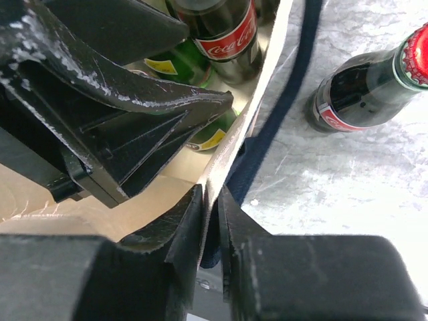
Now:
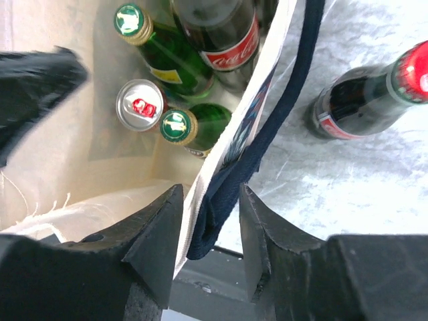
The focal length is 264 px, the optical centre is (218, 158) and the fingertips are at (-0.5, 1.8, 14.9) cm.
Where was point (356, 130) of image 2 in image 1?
[358, 121]
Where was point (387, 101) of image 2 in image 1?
[392, 88]
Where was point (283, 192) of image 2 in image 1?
[282, 187]
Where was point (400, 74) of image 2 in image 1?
[406, 57]
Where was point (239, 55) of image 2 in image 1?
[236, 43]
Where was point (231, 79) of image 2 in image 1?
[228, 71]
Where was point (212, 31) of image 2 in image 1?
[205, 15]
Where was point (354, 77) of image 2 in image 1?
[356, 65]
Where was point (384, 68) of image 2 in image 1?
[389, 52]
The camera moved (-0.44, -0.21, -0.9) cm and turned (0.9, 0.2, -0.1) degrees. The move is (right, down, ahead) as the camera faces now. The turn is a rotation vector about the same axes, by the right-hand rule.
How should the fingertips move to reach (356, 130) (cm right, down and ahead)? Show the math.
In image 1: (358, 121)
Lens distortion: small
Without the rotation = (358, 121) rotated by (-0.9, -0.2, 0.1) degrees = (357, 126)
Disparity in y = 126 - 130 = -4 px, too small to triangulate
Estimated depth ≈ 20.1 cm
Right of the camera = (x - centre x) · depth / focal length = (356 - 218) · 20.1 / 264 = 10.5 cm
Down from the camera = (y - centre y) · depth / focal length = (130 - 158) · 20.1 / 264 = -2.1 cm
From the fingertips = (right, down, depth) - fingertips = (10.5, -2.1, 20.1) - (-0.5, 1.8, 14.9) = (11.0, -3.9, 5.2) cm
Between the fingers? no
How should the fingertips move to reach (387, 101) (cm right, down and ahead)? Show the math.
In image 1: (392, 88)
Lens distortion: small
Without the rotation = (392, 88) rotated by (-0.9, -0.2, 0.1) degrees = (390, 93)
Disparity in y = 93 - 101 = -8 px, too small to triangulate
Estimated depth ≈ 14.8 cm
Right of the camera = (x - centre x) · depth / focal length = (387 - 218) · 14.8 / 264 = 9.5 cm
Down from the camera = (y - centre y) · depth / focal length = (101 - 158) · 14.8 / 264 = -3.2 cm
From the fingertips = (right, down, depth) - fingertips = (9.5, -3.2, 14.8) - (-0.5, 1.8, 14.9) = (10.0, -5.0, -0.1) cm
Between the fingers? no
